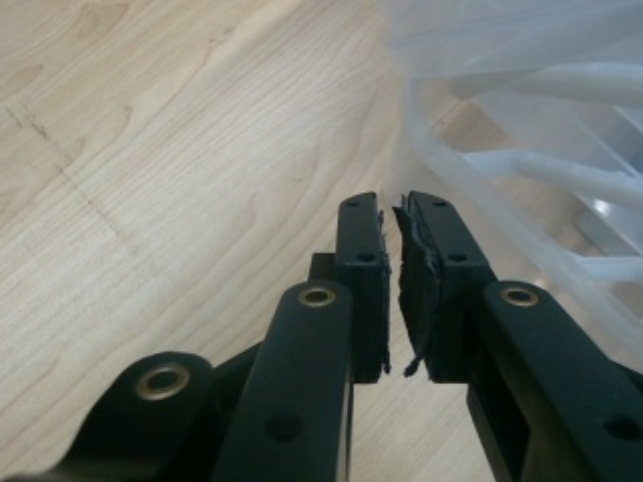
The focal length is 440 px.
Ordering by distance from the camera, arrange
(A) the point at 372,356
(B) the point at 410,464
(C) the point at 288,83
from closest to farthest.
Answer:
(A) the point at 372,356
(B) the point at 410,464
(C) the point at 288,83

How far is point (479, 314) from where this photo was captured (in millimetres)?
75

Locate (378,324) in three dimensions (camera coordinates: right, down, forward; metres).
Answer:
(0.012, 0.017, 0.088)

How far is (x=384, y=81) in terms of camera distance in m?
0.287

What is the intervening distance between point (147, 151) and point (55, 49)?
9.3 centimetres

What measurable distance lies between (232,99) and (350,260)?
22.4 cm

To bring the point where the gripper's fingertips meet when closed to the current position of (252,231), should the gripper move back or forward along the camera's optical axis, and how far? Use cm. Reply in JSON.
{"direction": "forward", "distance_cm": 15.0}

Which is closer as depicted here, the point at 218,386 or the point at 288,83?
the point at 218,386

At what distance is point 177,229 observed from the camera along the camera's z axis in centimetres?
26.0

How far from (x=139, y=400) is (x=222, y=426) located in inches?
0.47

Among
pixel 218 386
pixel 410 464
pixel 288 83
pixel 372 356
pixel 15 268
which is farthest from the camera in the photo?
pixel 288 83

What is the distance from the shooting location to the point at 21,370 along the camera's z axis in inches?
9.43

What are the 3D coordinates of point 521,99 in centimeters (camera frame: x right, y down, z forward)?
(13.4, -9.5, 28.1)

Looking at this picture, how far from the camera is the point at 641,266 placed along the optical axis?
0.832 ft

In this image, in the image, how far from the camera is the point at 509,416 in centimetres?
6.8

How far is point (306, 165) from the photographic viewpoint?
27.1 cm

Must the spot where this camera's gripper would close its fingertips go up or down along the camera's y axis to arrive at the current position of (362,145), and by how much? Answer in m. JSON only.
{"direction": "up", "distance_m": 0.062}

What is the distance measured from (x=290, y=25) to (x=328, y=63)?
3.9 cm

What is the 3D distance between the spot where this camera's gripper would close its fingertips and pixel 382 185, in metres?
0.163

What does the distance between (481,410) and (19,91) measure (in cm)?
31.9

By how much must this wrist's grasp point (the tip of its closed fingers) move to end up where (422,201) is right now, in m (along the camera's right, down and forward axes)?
(0.007, -0.013, 0.004)

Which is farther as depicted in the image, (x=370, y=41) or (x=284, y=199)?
(x=370, y=41)

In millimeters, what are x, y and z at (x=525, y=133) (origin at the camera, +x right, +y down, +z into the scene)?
(136, -72, 280)

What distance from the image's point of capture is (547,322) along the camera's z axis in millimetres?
66

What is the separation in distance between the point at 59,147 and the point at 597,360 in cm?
29.7

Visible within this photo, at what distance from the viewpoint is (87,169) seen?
268 millimetres

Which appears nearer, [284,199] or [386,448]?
[386,448]
